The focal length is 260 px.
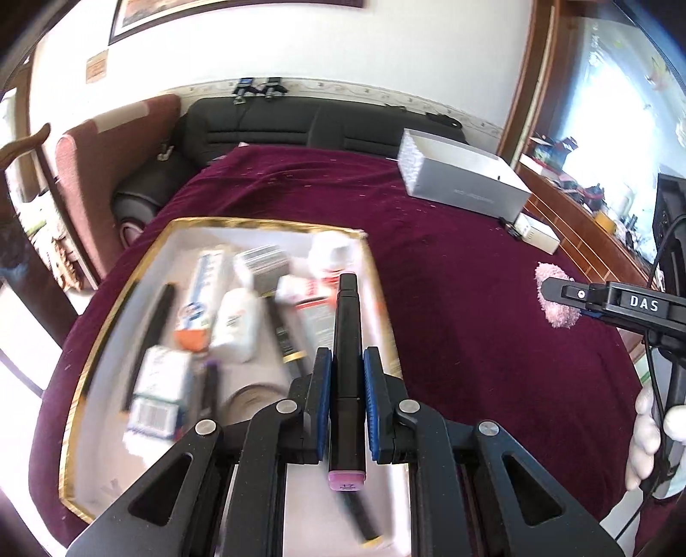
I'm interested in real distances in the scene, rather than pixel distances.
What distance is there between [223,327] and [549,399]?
338mm

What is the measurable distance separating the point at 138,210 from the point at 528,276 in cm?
141.3

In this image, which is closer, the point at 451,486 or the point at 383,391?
the point at 451,486

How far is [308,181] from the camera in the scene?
0.47 meters

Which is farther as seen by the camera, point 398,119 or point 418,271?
point 398,119

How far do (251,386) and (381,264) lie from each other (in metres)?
0.22

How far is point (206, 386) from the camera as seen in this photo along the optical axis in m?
0.17

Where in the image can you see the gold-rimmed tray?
(112,318)

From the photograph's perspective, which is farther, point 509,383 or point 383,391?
point 509,383

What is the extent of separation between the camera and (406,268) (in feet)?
1.08

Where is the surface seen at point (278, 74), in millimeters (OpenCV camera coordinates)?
(-403, -1319, 1171)

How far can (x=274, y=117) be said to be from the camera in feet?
3.91

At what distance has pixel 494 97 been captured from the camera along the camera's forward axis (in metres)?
1.26

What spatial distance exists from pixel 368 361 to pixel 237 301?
5.45 inches

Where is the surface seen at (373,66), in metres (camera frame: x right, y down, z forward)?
(0.180, -1.379, 1.179)

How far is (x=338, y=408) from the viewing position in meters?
0.10

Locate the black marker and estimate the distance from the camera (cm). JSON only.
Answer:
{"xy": [346, 343], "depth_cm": 11.9}

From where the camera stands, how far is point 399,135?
1.33 m

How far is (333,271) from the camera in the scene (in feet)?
0.81
